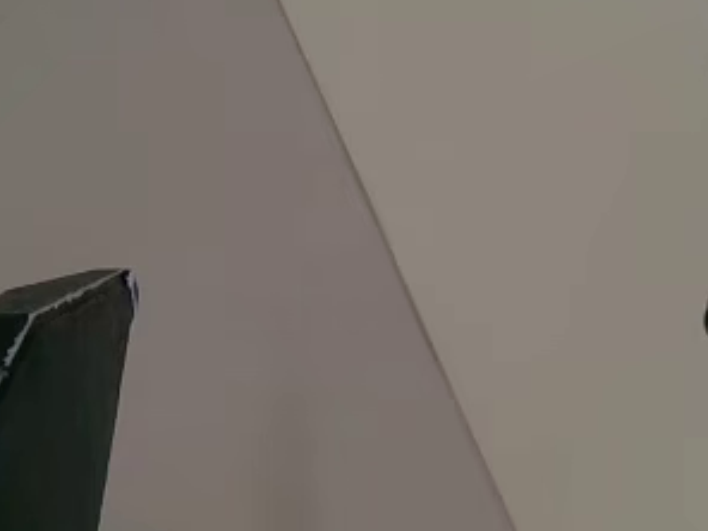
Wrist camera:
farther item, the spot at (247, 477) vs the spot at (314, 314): the spot at (314, 314)
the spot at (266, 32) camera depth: 31.0cm
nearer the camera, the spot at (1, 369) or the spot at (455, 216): the spot at (1, 369)
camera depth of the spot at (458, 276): 32.9cm
